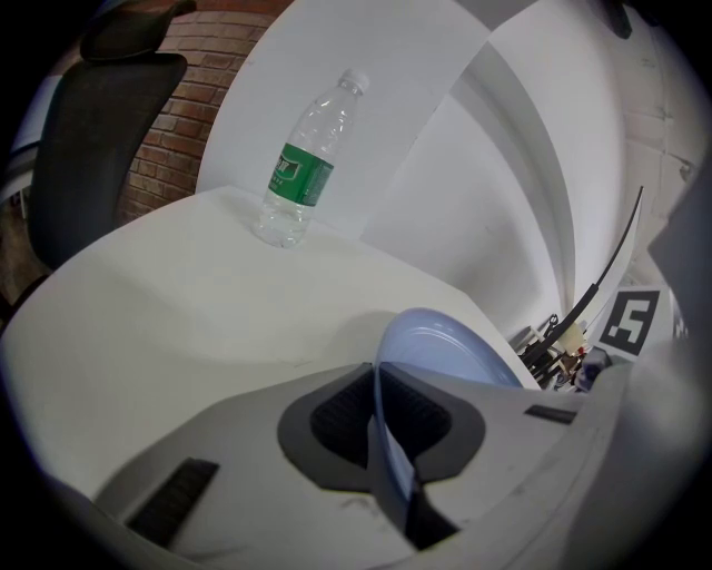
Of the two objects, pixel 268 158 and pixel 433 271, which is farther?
pixel 433 271

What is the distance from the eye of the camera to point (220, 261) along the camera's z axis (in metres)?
0.14

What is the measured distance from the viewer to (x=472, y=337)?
19.8 centimetres

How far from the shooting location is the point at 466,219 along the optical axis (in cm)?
61.2

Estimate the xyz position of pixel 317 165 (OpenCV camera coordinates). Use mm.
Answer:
(-48, -125, 156)

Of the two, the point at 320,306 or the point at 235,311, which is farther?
the point at 320,306

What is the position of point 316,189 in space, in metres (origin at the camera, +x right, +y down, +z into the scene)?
(-0.053, -0.106, 0.177)

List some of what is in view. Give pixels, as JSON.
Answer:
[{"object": "upright water bottle", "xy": [303, 168]}]

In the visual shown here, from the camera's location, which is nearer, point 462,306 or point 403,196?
point 462,306

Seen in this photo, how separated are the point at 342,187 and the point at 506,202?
772 millimetres

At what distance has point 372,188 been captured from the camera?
0.34 meters

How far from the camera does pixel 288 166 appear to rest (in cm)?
14.8

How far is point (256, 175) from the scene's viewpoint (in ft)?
0.92

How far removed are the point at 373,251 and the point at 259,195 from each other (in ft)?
0.95

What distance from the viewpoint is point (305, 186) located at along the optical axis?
0.16 metres

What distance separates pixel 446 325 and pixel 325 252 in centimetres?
21.0

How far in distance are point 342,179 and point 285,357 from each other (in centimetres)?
34.0

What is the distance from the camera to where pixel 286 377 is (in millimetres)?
95
